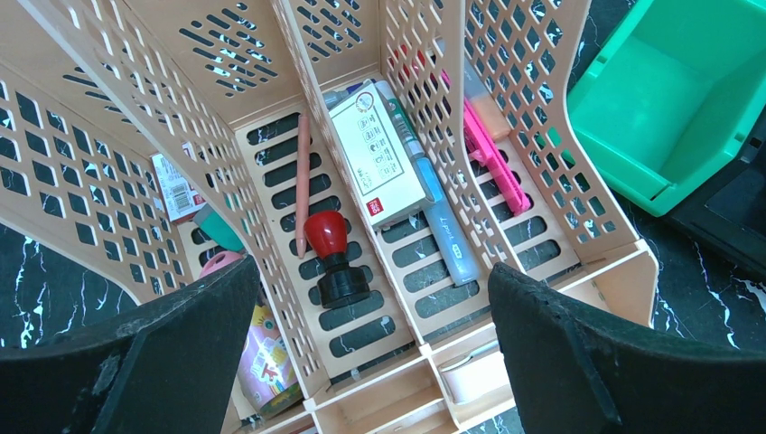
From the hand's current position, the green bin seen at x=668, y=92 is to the right.
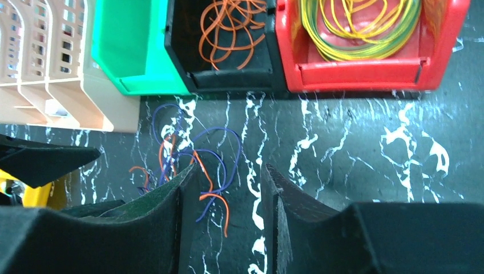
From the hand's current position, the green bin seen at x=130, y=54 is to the left.
